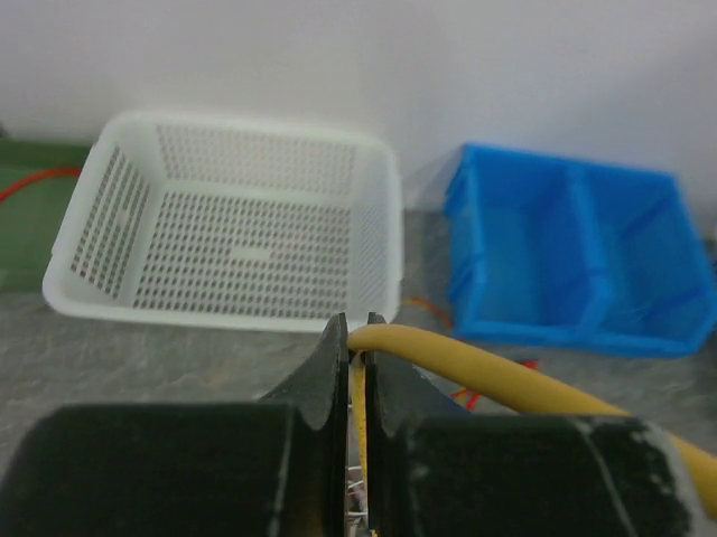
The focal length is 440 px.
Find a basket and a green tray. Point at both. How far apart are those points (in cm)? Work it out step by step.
Basket: pixel (203, 220), depth ~ 58.2 cm
Green tray: pixel (30, 215), depth ~ 55.5 cm
Difference across the image ~ 21.2 cm
Depth difference = 58.2 - 55.5 = 2.7 cm
Straight-line distance = sqrt(difference across the image**2 + depth difference**2) = sqrt(21.2**2 + 2.7**2) = 21.4 cm
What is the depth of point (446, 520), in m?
0.029
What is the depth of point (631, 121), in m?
0.530
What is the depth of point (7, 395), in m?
0.460
